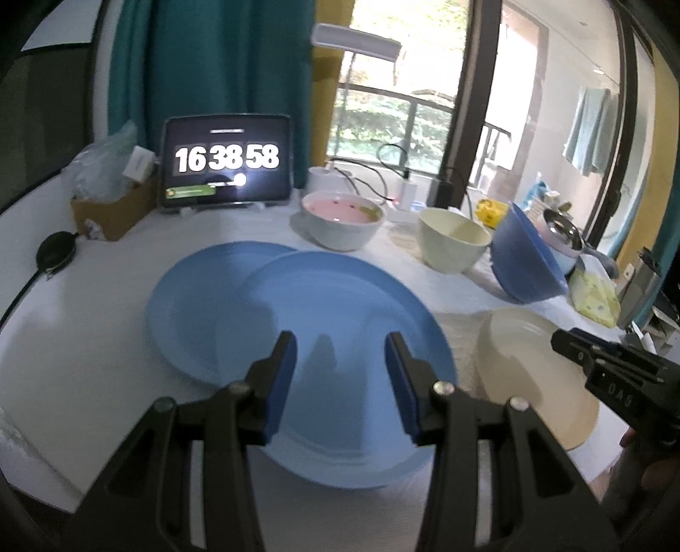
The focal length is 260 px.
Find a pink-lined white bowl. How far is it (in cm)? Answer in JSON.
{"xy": [331, 225], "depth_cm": 33.0}
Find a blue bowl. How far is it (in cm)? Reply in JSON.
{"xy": [525, 267], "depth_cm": 27.0}
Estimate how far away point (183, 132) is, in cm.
36.3
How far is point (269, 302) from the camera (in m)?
0.193
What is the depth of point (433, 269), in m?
0.375
